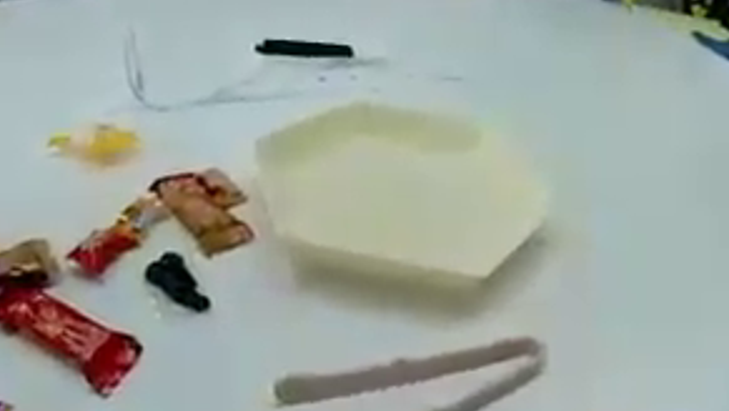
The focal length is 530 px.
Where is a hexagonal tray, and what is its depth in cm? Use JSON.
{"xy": [394, 191], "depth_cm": 39.9}
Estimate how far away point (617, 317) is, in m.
0.328
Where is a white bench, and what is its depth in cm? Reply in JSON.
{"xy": [680, 231], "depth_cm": 43.1}
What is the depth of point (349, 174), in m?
0.405
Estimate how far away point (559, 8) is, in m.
1.152
